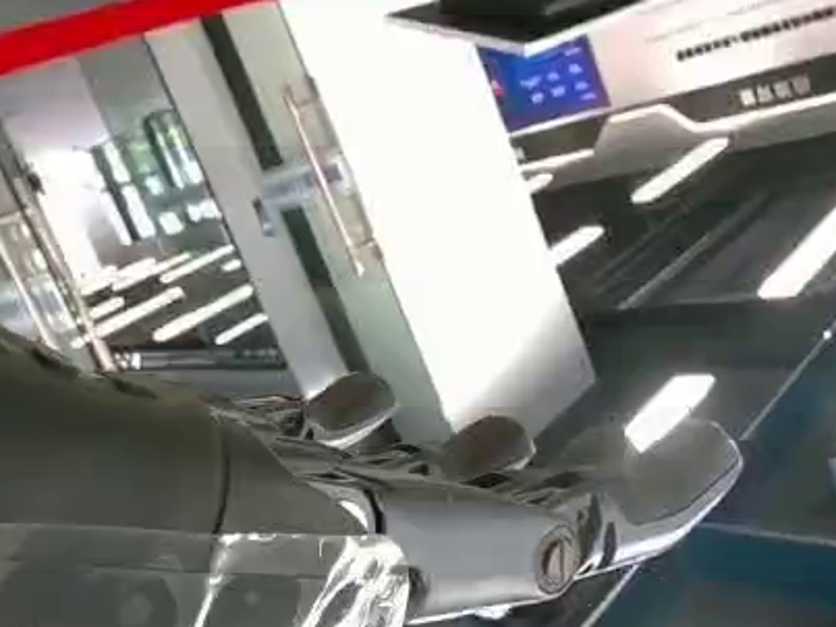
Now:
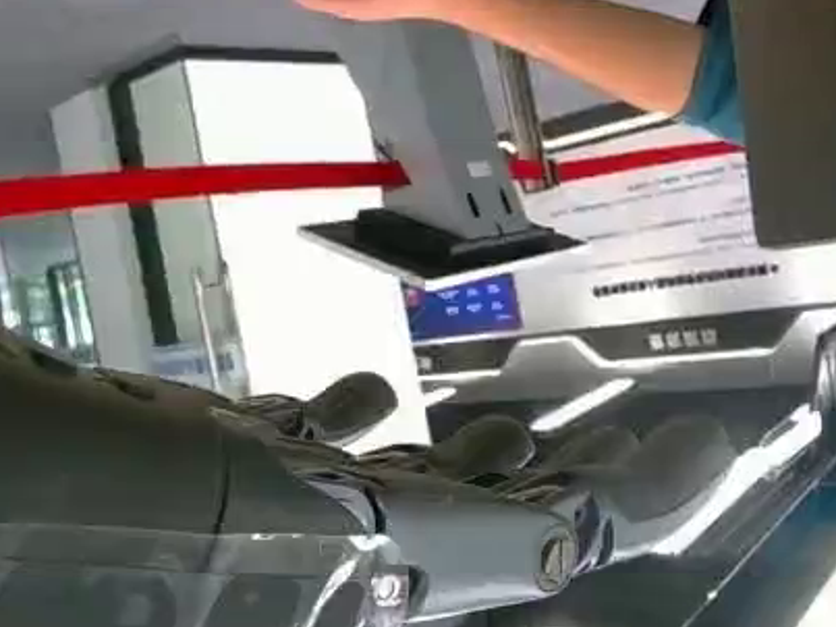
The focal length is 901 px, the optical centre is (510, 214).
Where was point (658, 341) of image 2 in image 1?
[749, 97]
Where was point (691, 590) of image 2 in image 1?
[810, 328]
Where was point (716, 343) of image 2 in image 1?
[809, 90]
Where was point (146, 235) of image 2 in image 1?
[229, 62]
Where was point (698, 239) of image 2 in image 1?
out of view
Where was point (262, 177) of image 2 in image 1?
out of view
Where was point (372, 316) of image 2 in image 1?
[463, 110]
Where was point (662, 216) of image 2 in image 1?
out of view
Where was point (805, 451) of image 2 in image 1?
out of view
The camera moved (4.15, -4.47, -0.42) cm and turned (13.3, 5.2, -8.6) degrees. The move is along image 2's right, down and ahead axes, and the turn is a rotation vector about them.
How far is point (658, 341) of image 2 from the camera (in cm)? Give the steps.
In image 1: (749, 97)
Lens distortion: small
With the camera's turn undone = (749, 97) rotated by (-13.3, -5.2, 8.6) degrees = (662, 337)
Disparity in x = 662 - 658 = 4 px, too small to triangulate
Depth ~ 694.1 cm
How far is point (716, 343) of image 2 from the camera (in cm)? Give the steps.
In image 1: (809, 90)
Lens distortion: small
With the camera's turn undone = (809, 90) rotated by (-13.3, -5.2, 8.6) degrees = (720, 339)
Disparity in x = 720 - 716 = 4 px, too small to triangulate
Depth ~ 671.8 cm
